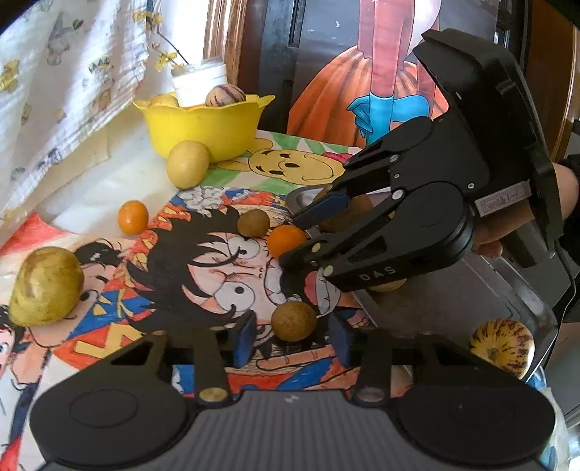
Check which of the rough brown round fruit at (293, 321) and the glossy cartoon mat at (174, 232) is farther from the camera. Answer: glossy cartoon mat
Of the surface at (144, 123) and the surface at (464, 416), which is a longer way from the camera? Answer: surface at (144, 123)
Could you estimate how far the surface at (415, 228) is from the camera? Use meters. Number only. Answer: 0.117
